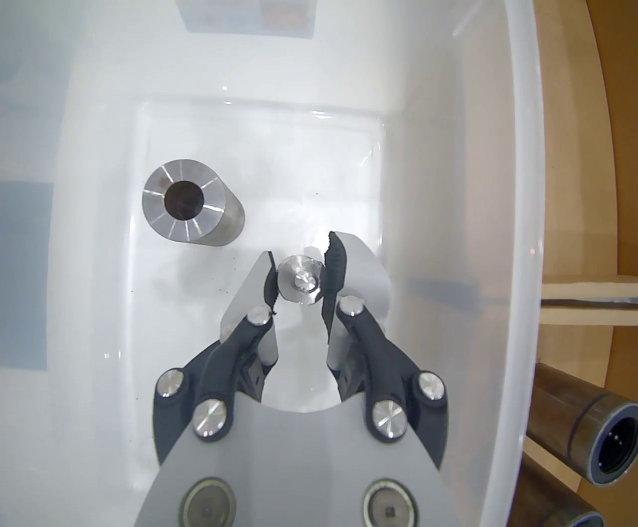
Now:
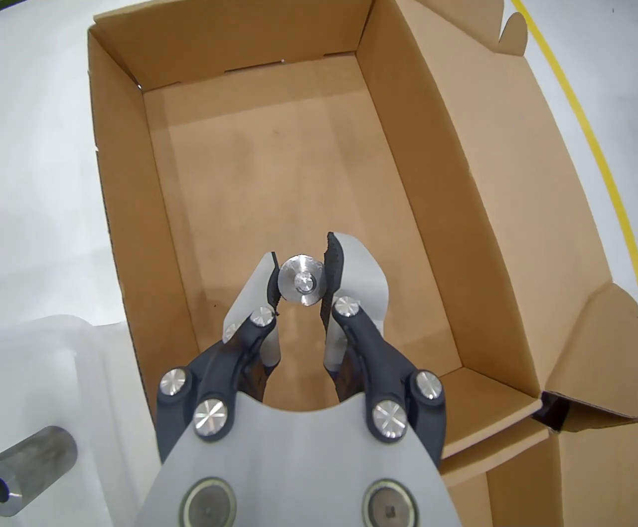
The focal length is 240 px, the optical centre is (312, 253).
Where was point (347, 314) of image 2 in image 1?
moved
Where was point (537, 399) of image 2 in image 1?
out of view
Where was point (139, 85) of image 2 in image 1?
out of view
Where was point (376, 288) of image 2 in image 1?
moved
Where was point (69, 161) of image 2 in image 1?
out of view
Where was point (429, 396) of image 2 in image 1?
on the gripper
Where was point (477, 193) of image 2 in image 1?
out of view
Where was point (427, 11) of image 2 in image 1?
out of view
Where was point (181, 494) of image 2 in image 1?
on the gripper
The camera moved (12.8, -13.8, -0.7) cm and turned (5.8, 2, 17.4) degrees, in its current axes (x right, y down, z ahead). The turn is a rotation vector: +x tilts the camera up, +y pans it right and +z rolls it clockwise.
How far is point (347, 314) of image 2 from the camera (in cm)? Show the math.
Same point in image 1: it moved, so can't triangulate
Estimated depth ≈ 8.6 cm
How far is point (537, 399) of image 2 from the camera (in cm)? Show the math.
Same point in image 1: out of view, so can't triangulate
Estimated depth ≈ 13.2 cm
